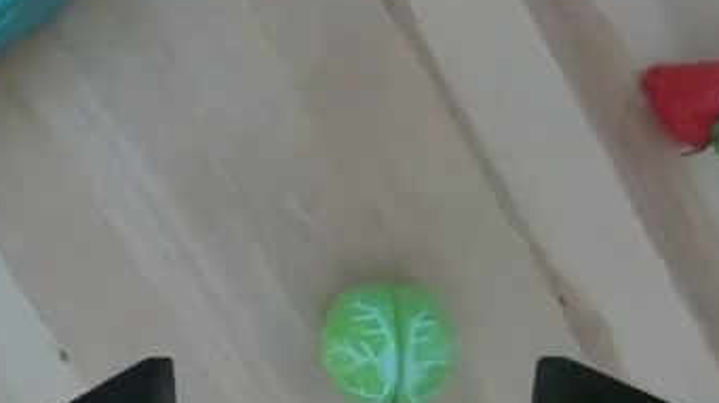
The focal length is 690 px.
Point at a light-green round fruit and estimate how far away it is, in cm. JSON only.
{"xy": [386, 344], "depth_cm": 24.8}
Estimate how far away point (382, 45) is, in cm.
27.0
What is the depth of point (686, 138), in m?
0.255
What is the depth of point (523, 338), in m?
0.288
